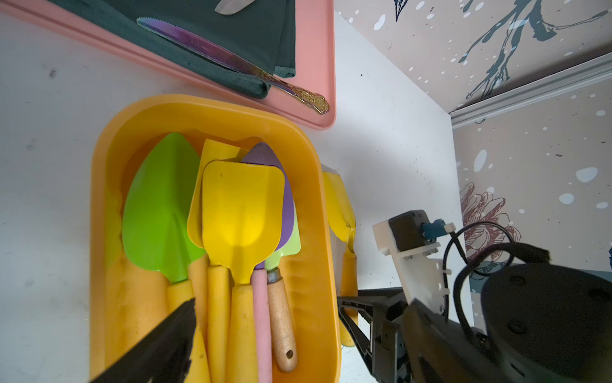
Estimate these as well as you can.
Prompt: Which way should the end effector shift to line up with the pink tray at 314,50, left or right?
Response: right

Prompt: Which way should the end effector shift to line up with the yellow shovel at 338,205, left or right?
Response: right

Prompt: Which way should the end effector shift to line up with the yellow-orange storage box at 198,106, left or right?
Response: left

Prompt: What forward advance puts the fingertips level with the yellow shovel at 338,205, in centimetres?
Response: roughly 17.5 cm

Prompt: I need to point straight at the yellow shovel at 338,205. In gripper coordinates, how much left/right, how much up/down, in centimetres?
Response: right 4.7 cm, down 5.6 cm

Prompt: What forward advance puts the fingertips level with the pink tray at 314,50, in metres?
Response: roughly 0.306 m

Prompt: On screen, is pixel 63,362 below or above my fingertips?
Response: below

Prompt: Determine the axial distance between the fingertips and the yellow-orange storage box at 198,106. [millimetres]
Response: roughly 93 mm

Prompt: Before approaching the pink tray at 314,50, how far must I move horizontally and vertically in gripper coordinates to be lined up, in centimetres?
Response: right 1.9 cm, up 11.4 cm

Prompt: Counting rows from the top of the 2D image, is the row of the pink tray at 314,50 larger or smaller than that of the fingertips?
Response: smaller

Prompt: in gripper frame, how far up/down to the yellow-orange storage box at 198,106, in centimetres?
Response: up 6.8 cm

